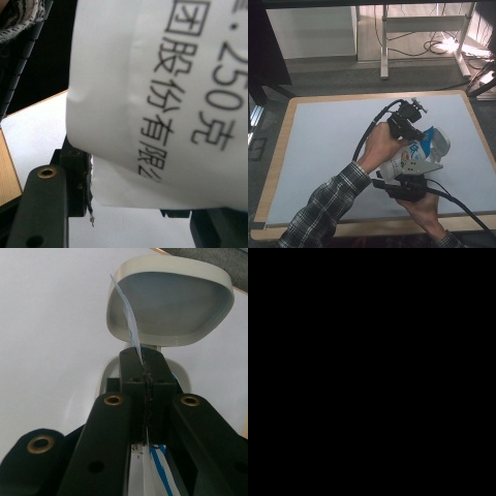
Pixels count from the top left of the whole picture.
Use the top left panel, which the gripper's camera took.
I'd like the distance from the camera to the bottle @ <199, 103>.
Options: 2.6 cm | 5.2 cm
5.2 cm
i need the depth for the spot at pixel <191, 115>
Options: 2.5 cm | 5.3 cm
5.3 cm
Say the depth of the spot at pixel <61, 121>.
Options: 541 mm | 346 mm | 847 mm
346 mm
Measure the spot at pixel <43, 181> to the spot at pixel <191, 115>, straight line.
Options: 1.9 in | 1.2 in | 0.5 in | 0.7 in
1.9 in
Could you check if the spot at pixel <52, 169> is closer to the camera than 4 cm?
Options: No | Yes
No
